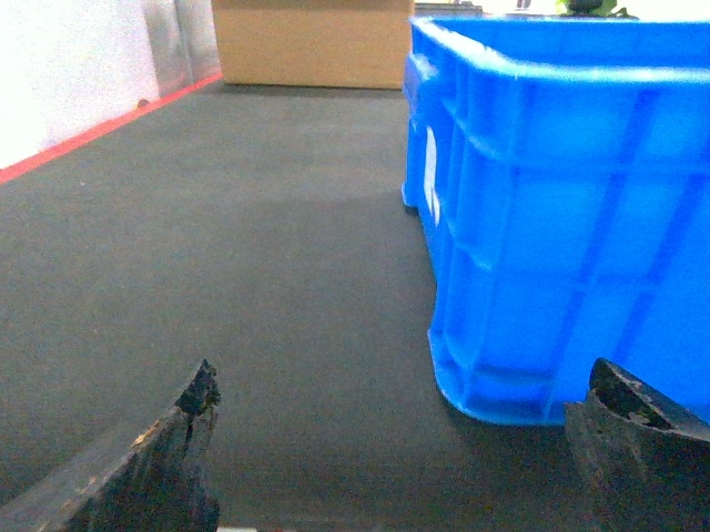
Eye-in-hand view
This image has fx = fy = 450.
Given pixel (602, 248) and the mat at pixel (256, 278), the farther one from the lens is the mat at pixel (256, 278).
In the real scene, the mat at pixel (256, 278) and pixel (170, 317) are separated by 0.070 m, point to point.
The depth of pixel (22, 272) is 0.355 m.
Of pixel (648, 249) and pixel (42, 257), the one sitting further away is pixel (42, 257).
